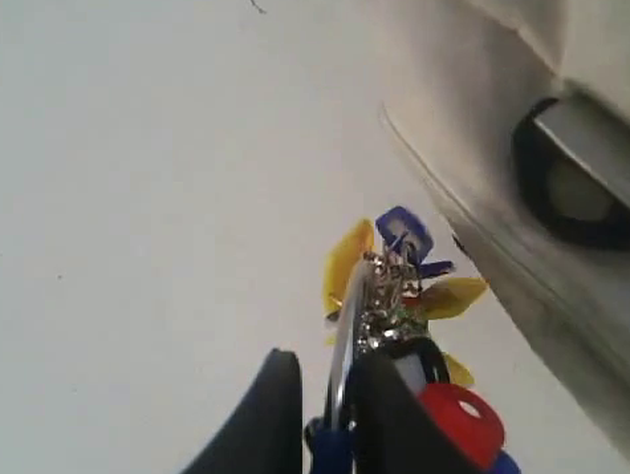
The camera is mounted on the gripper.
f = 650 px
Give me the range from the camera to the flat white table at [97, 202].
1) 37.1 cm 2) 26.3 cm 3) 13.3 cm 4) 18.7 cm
1

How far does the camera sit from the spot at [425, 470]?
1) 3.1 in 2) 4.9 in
1

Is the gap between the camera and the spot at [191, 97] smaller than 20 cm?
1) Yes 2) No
2

